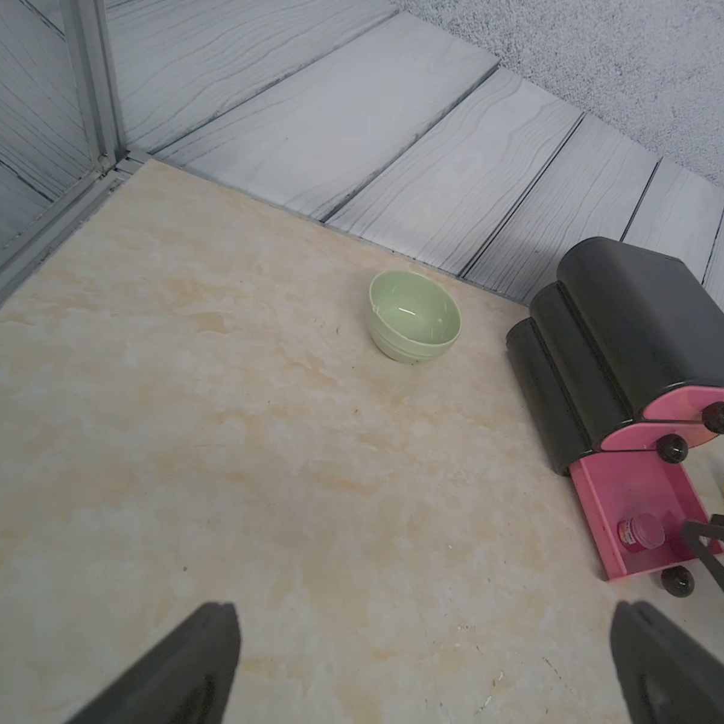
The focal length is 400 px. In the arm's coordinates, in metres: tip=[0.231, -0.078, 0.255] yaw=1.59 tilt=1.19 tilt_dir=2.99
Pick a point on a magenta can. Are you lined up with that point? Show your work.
Magenta can: pixel (638, 531)
Spot straight below the gripper: (268, 691)
Offset right in the picture ≈ 0.348 m
Offset up in the picture ≈ 0.133 m
Picture right, in the arm's axes = (cos(yaw), sin(yaw)) = (cos(1.59), sin(1.59)) = (-0.019, 1.000)
Picture up, in the arm's axes = (-sin(yaw), cos(yaw)) = (-1.000, -0.019)
Move = offset right × picture right + offset up × picture up = 0.348 × (-0.019, 1.000) + 0.133 × (-1.000, -0.019) = (-0.140, 0.345) m
Goal = tip + move = (0.231, -0.078) + (-0.140, 0.345) = (0.091, 0.267) m
Length of the move = √((-0.140)² + 0.345²) = 0.372 m
Lined up (within 0.02 m)? 0.372 ≥ 0.02, so no
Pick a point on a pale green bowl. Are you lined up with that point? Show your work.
Pale green bowl: pixel (413, 323)
Spot straight below the gripper: (268, 691)
Offset right in the picture ≈ 0.097 m
Offset up in the picture ≈ 0.343 m
Picture right, in the arm's axes = (cos(yaw), sin(yaw)) = (cos(1.59), sin(1.59)) = (-0.019, 1.000)
Picture up, in the arm's axes = (-sin(yaw), cos(yaw)) = (-1.000, -0.019)
Move = offset right × picture right + offset up × picture up = 0.097 × (-0.019, 1.000) + 0.343 × (-1.000, -0.019) = (-0.345, 0.090) m
Goal = tip + move = (0.231, -0.078) + (-0.345, 0.090) = (-0.114, 0.012) m
Length of the move = √((-0.345)² + 0.090²) = 0.357 m
Lined up (within 0.02 m)? 0.357 ≥ 0.02, so no
